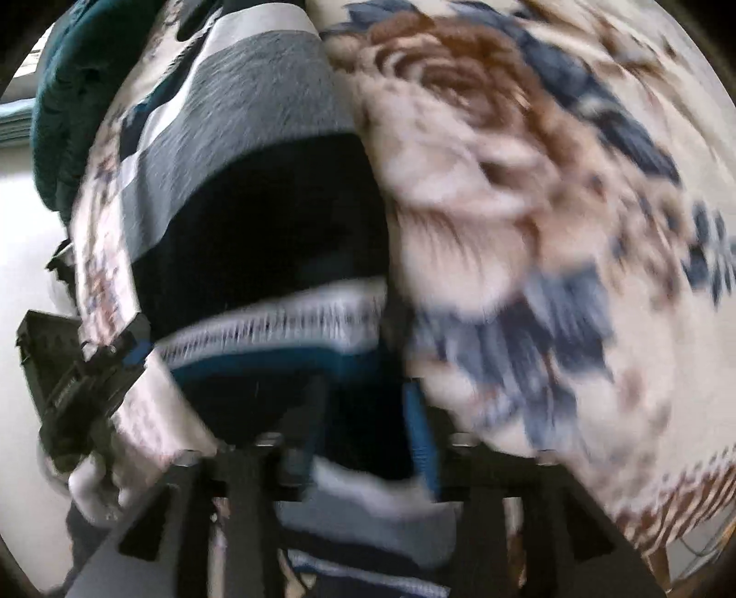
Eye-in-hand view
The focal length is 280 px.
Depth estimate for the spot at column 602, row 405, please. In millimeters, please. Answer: 120 mm
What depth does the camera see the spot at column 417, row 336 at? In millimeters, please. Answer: 156 mm
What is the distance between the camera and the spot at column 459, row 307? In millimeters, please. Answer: 142 mm
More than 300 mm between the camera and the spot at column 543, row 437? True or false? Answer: false
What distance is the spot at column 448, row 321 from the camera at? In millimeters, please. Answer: 148 mm
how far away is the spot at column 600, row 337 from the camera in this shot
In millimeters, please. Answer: 114 mm
